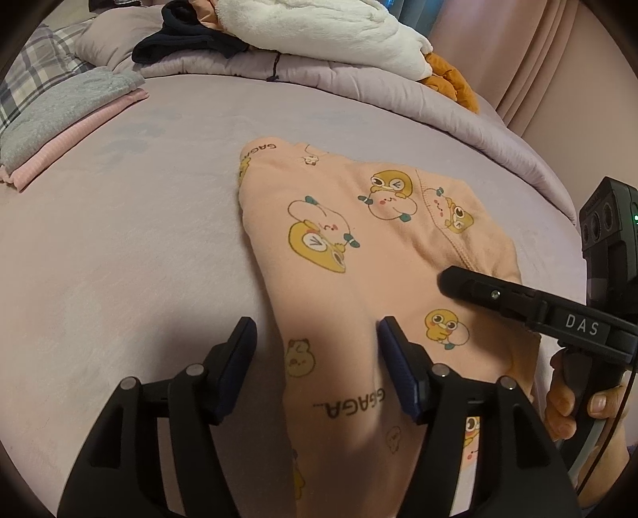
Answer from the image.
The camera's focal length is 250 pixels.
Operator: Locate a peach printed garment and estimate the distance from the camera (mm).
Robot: <359, 238>, 139 mm
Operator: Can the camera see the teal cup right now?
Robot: nope
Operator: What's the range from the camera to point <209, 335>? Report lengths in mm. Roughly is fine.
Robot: approximately 109 mm
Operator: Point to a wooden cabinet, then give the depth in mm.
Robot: no wooden cabinet in this image
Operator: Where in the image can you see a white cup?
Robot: not found
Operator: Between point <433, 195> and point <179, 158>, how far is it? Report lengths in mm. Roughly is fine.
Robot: approximately 215 mm
